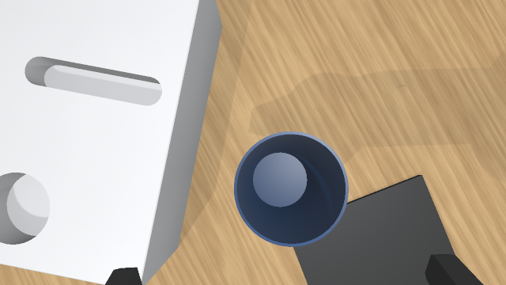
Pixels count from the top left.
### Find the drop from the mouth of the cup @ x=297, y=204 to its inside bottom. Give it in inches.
~2.5 inches.

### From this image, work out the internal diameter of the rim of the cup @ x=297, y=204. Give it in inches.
~2.0 inches.

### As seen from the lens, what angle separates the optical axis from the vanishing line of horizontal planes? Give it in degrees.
~87 degrees.

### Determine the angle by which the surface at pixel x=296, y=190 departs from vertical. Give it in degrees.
~90 degrees.

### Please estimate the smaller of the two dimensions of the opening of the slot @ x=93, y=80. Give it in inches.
~0.5 inches.

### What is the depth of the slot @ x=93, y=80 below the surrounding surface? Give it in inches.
~0.5 inches.

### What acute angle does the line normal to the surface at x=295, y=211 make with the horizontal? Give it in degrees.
~9 degrees.

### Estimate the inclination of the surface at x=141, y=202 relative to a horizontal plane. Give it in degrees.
~0 degrees.

